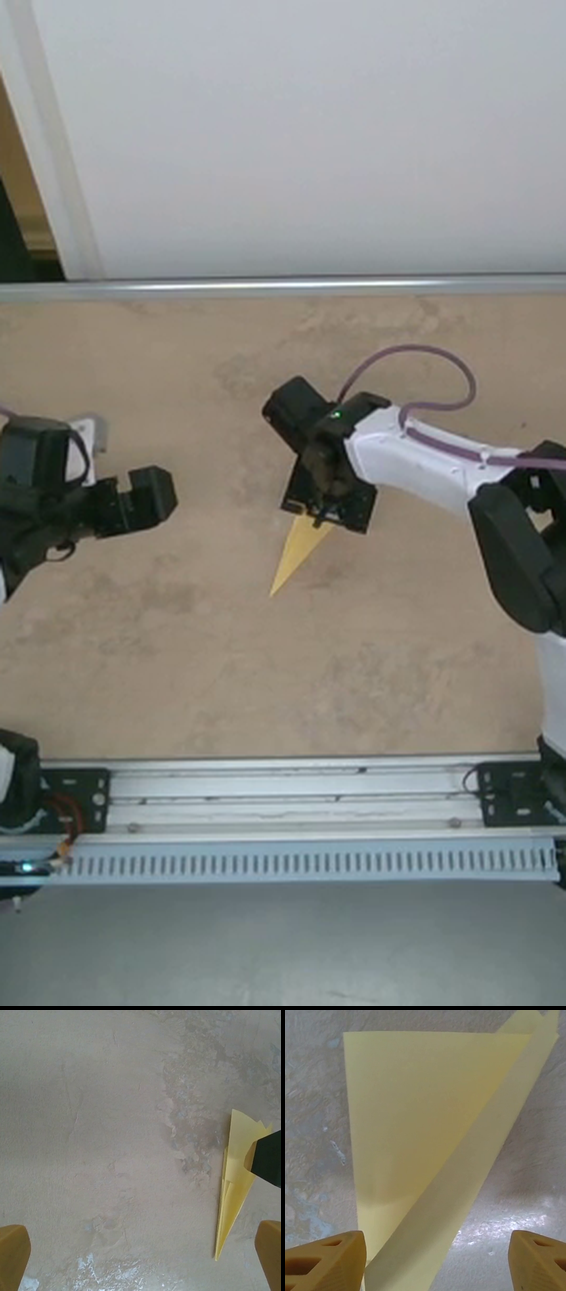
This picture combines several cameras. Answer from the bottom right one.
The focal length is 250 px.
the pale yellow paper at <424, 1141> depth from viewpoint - 108 mm
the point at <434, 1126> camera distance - 105 mm
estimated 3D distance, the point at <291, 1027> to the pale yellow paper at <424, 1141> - 72 mm
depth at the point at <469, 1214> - 115 mm
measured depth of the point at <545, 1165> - 104 mm
